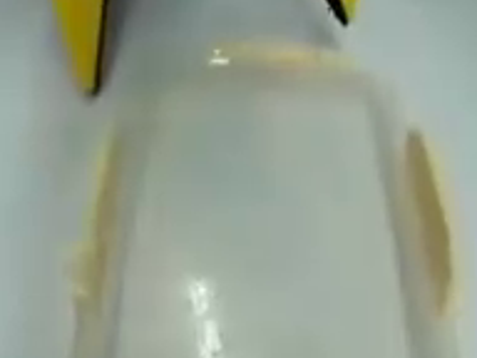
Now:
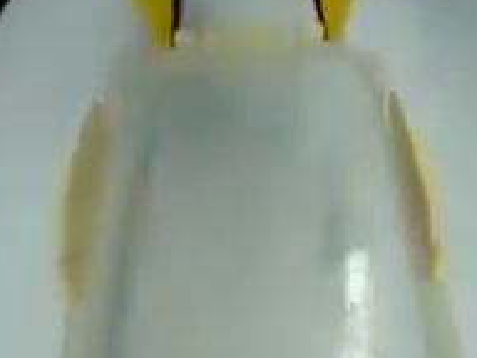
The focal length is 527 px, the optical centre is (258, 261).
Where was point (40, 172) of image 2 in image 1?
out of view
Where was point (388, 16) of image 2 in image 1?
out of view
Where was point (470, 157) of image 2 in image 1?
out of view
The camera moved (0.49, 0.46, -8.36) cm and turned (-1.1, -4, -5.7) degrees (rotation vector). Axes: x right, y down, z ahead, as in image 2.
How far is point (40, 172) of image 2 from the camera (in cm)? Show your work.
Same point in image 1: out of view, so can't triangulate
Depth by eye ≈ 26.3 cm
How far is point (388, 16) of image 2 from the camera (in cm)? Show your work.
Same point in image 1: out of view, so can't triangulate
Depth by eye ≈ 37.6 cm
